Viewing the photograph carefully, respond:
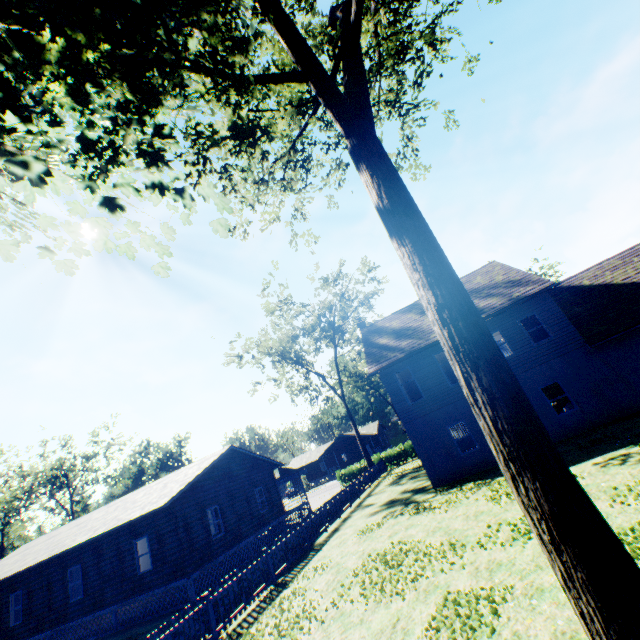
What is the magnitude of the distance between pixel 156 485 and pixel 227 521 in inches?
234

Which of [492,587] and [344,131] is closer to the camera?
[344,131]

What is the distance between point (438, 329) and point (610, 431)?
1563 cm

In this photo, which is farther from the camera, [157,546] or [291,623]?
[157,546]

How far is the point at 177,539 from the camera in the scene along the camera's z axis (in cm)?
1608

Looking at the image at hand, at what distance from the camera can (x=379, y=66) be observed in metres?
9.11

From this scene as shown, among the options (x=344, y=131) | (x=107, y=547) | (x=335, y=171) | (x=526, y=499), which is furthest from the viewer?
(x=107, y=547)

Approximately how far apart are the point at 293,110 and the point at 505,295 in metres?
17.2

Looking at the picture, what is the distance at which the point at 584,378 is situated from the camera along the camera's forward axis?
51.9ft

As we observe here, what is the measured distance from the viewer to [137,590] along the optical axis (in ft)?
53.1

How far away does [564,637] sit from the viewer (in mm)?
4523

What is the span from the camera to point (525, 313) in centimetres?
1747

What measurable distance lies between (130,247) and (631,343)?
70.8ft

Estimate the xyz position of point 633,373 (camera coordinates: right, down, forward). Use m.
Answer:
(14.89, 2.54, 15.20)

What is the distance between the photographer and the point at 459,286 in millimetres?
3430

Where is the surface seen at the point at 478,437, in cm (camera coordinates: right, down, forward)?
(833, 617, 1681)

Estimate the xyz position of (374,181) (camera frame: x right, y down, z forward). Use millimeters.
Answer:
(705, -1792, 4141)

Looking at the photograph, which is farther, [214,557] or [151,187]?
[214,557]

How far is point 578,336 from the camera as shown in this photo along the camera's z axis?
16.3 m

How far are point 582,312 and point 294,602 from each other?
781 inches

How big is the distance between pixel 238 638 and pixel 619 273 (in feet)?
83.9

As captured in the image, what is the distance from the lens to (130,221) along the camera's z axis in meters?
8.66

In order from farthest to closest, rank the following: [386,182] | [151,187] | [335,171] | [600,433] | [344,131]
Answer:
[600,433] > [335,171] > [151,187] > [344,131] > [386,182]
